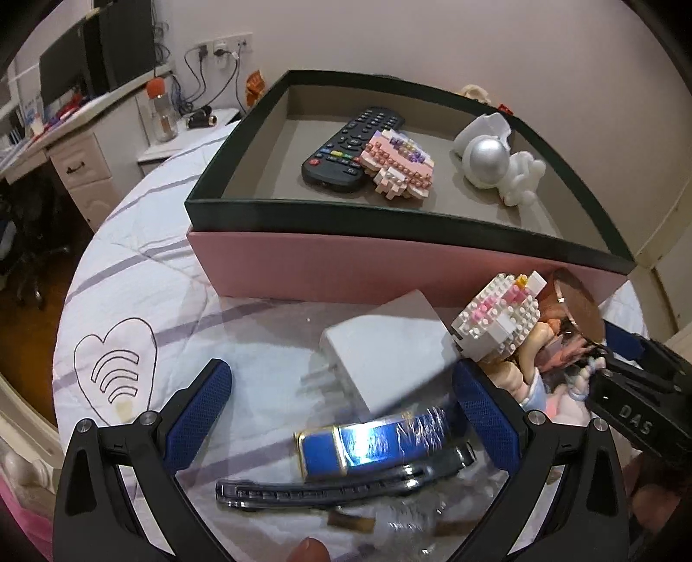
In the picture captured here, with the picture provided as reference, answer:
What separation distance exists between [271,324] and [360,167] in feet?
0.396

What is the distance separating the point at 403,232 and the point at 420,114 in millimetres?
230

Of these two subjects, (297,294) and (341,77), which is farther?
(341,77)

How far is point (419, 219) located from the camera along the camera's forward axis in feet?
0.292

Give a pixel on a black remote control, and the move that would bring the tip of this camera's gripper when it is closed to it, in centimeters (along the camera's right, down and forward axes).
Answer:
(350, 151), offset (0.8, -13.3, 5.1)

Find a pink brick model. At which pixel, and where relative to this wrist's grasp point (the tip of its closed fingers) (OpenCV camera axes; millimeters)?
(398, 167), offset (37, -109, 23)

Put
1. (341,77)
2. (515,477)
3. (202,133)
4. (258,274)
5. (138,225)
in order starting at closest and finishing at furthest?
(515,477)
(258,274)
(138,225)
(341,77)
(202,133)

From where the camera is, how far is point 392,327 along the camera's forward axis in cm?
10.6

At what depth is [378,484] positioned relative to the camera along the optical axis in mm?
74

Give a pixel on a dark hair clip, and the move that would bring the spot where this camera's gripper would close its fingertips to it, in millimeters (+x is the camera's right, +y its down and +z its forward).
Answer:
(337, 486), offset (0, 36, -57)

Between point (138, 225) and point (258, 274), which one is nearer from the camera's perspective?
point (258, 274)

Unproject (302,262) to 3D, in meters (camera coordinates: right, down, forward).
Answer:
(-0.015, -0.009, 0.106)

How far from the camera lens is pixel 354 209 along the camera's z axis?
86 mm

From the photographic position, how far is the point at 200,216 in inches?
3.43

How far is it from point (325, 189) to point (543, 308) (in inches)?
5.88

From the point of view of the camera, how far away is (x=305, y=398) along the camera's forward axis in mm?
104

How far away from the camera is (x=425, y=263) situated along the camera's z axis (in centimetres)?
10.5

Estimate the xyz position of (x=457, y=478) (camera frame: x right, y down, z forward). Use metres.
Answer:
(0.047, 0.078, 0.079)

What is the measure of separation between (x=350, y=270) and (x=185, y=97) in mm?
1257

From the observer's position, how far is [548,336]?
8.8 cm

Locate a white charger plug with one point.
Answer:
(389, 346)
